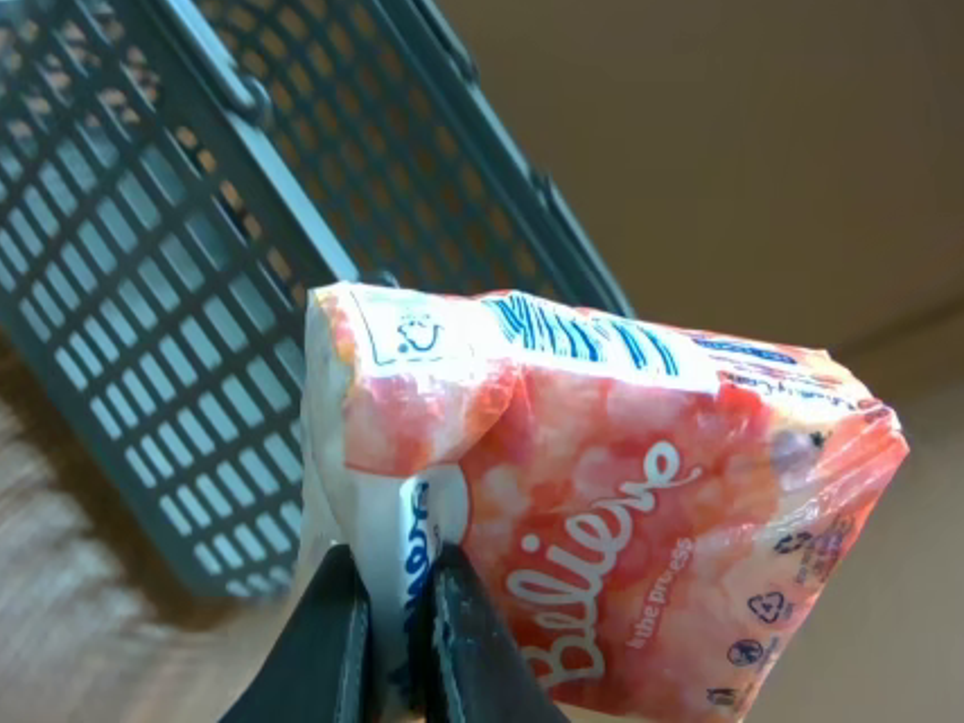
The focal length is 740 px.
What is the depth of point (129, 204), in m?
0.353
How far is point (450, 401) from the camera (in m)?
0.084
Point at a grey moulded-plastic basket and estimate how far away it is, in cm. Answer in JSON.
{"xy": [235, 143], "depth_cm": 30.4}
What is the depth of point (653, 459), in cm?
9.6
